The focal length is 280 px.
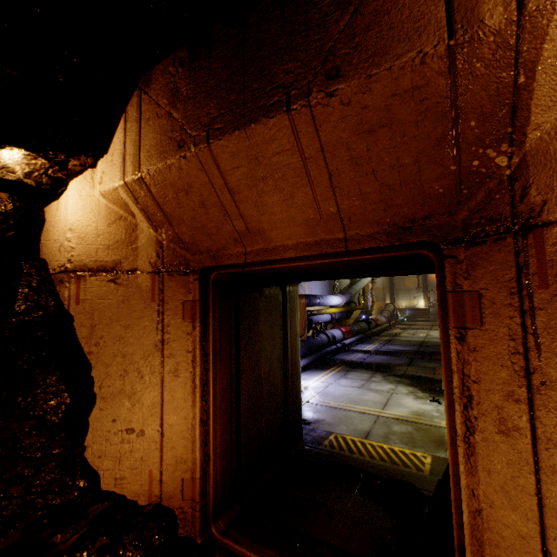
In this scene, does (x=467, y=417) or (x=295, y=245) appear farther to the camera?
(x=295, y=245)

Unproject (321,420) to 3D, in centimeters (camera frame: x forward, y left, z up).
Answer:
(504, -78, -258)

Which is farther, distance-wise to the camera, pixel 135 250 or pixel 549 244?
pixel 135 250

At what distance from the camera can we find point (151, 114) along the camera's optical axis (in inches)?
86.7

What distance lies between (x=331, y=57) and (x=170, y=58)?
1.41 metres

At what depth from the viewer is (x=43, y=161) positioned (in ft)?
7.64

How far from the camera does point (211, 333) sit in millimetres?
2621

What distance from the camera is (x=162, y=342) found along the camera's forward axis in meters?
2.55

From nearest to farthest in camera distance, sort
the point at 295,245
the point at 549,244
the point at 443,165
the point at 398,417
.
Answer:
the point at 549,244
the point at 443,165
the point at 295,245
the point at 398,417

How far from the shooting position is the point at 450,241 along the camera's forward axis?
1.56 m

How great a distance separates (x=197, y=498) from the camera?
243 centimetres

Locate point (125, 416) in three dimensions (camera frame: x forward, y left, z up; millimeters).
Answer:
(2467, 1353, -1222)

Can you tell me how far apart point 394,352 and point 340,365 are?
11.5 ft

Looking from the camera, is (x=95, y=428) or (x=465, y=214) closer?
(x=465, y=214)

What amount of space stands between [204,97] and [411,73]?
4.32 ft

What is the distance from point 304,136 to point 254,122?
319 mm

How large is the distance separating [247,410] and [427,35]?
129 inches

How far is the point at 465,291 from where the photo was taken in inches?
59.3

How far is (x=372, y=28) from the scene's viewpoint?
1.31m

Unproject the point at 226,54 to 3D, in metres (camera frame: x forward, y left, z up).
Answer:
(1.81, 0.34, 1.45)

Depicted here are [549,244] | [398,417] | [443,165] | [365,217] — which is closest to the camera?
[549,244]

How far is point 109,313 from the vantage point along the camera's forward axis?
8.29ft

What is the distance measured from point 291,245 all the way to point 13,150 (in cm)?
220
